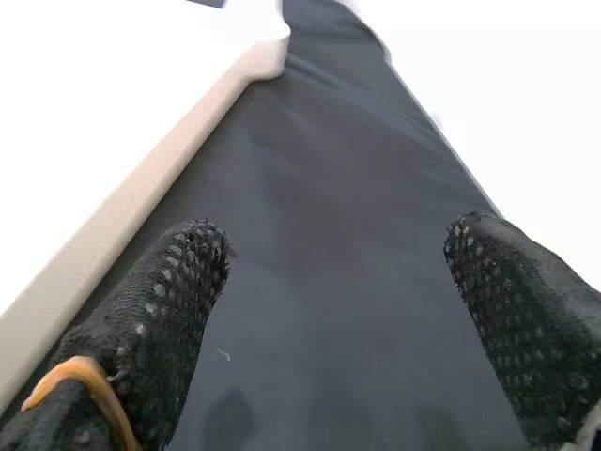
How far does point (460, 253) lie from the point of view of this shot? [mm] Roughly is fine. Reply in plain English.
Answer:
Looks like 91mm.
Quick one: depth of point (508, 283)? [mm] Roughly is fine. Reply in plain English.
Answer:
74mm from the camera.
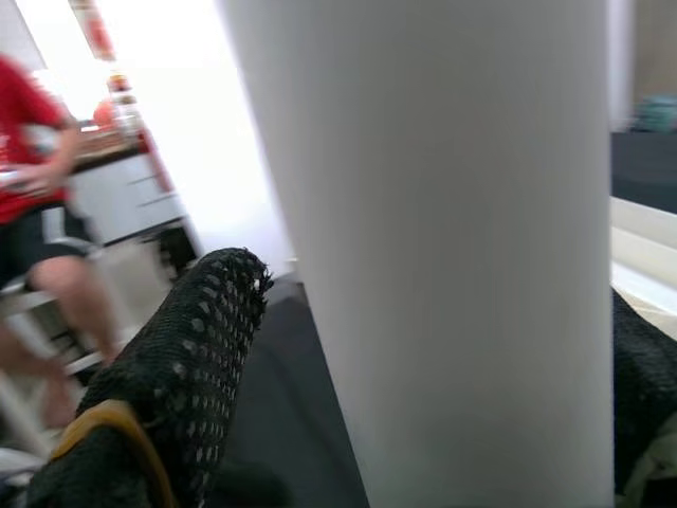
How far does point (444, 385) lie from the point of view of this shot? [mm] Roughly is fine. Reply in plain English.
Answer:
Looks like 53mm.
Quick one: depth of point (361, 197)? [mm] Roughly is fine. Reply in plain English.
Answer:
48mm from the camera.
